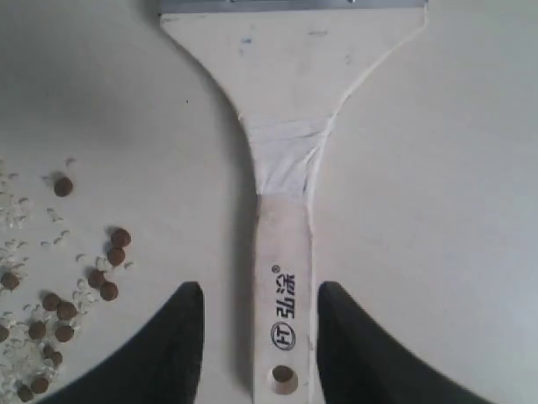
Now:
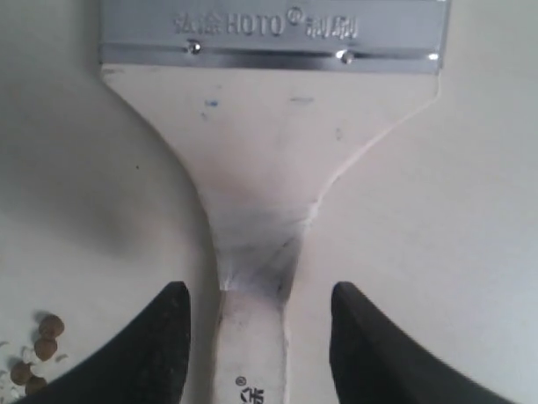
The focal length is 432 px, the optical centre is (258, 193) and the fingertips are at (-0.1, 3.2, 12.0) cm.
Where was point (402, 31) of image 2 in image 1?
out of view
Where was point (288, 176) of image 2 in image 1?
[308, 99]
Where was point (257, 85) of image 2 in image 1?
[280, 24]
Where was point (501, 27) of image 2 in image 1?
out of view
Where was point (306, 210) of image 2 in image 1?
[324, 124]
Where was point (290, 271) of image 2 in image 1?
[312, 174]
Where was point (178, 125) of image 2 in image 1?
[219, 60]
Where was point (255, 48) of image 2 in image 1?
out of view
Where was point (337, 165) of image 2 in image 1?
[347, 84]
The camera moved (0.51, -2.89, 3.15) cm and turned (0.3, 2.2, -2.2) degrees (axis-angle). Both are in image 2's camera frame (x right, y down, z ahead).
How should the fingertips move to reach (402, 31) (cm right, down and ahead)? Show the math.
Same point in image 1: out of view, so can't triangulate
Depth ≈ 12.2 cm
Right of the camera = (x − centre x) × depth ÷ focal length = (402 − 258) × 12.2 ÷ 432 = 4.1 cm
Down from the camera = (y − centre y) × depth ÷ focal length = (31 − 193) × 12.2 ÷ 432 = -4.6 cm
From the fingertips = (right, down, depth) − fingertips = (4.1, -4.6, 12.2) − (-0.1, 3.2, 12.0) = (4.2, -7.8, 0.2) cm
Would closing now pinch that exact spot? no
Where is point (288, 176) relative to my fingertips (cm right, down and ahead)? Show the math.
Same point in image 1: (308, 99)
Lens distortion: small
Corrected for the turn = (308, 99) rotated by (-0.3, -2.2, 2.2) degrees = (295, 103)
Disparity in y = 103 − 176 = -73 px
Pixels from centre = 103 − 193 = -90 px
Depth = (focal length × move down − pixels from centre × move ahead) ÷ disparity = (432 × (-2.89) − (-90) × 3.15) ÷ (-73) = (-1248.48 − (-283.5)) ÷ (-73) = -964.98 ÷ (-73) = 13.2 cm
Right of the camera = (x − centre x) × depth ÷ focal length = (288 − 258) × 13.2 ÷ 432 = 0.9 cm
Down from the camera = (y − centre y) × depth ÷ focal length = (176 − 193) × 13.2 ÷ 432 = -0.5 cm
From the fingertips = (right, down, depth) − fingertips = (0.9, -0.5, 13.2) − (-0.1, 3.2, 12.0) = (1.0, -3.7, 1.2) cm
Would closing now pinch that exact spot? no
